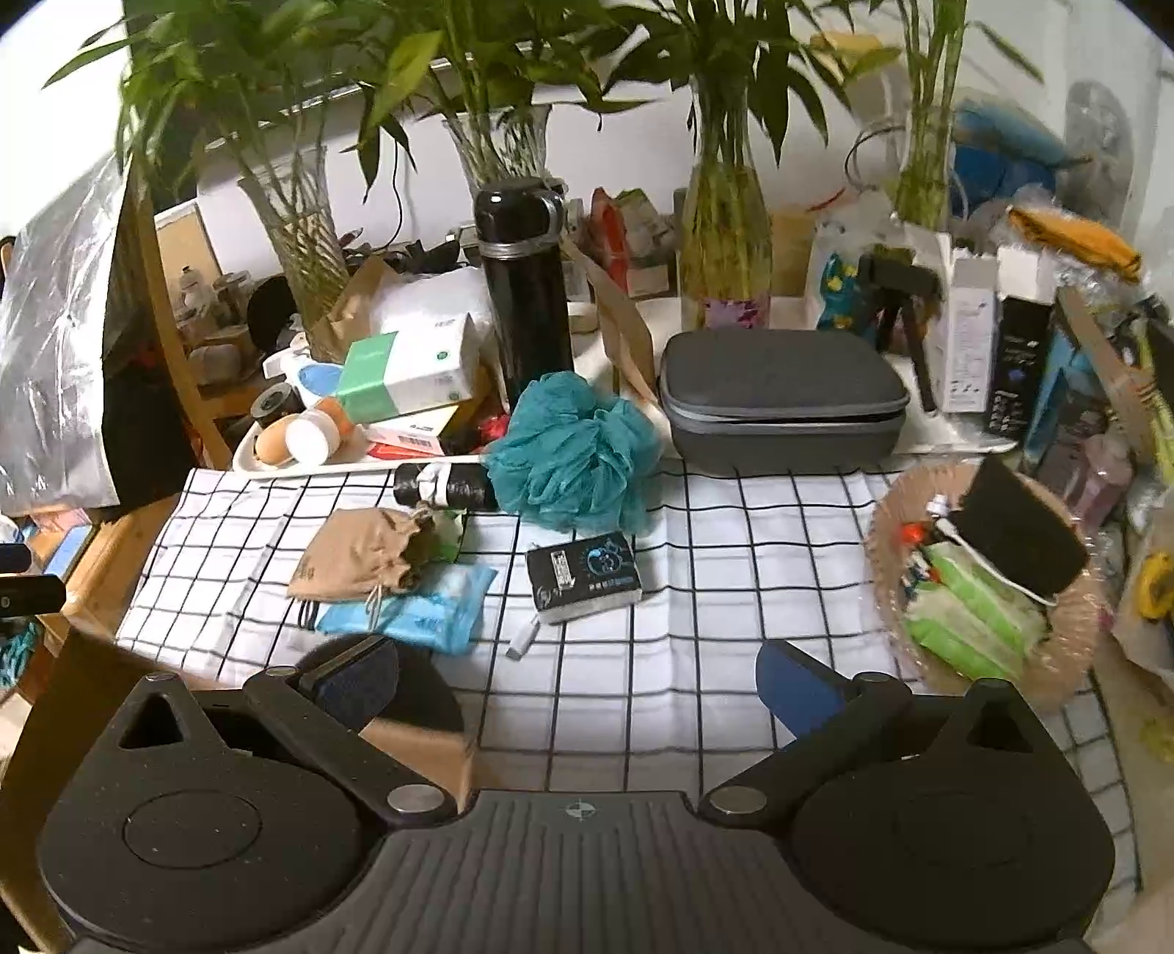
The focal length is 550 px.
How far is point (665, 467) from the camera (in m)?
0.47
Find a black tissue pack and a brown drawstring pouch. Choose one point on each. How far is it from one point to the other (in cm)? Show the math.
Black tissue pack: at (585, 577), depth ≈ 36.9 cm
Brown drawstring pouch: at (364, 551), depth ≈ 39.1 cm
Offset across the image ≈ 16.5 cm
Depth offset = 39.1 - 36.9 = 2.2 cm
Straight-line distance = √(offset across the image² + depth offset²) = √(16.5² + 2.2²) = 16.6 cm
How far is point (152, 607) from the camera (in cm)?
42.5
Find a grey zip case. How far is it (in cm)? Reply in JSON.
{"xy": [781, 400], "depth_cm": 39.8}
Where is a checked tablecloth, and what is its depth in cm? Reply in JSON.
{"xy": [734, 587], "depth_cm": 38.1}
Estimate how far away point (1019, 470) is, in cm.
40.1
